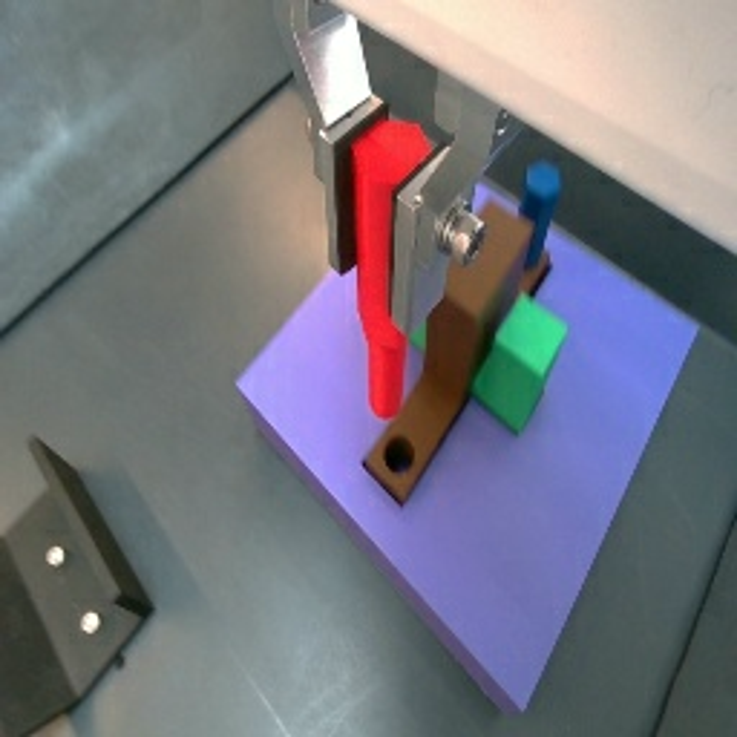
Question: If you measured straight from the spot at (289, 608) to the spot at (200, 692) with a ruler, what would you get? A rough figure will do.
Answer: 7 centimeters.

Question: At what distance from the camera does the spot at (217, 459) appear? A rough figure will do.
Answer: 35 centimeters.

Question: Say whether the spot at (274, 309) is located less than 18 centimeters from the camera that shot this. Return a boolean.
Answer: False

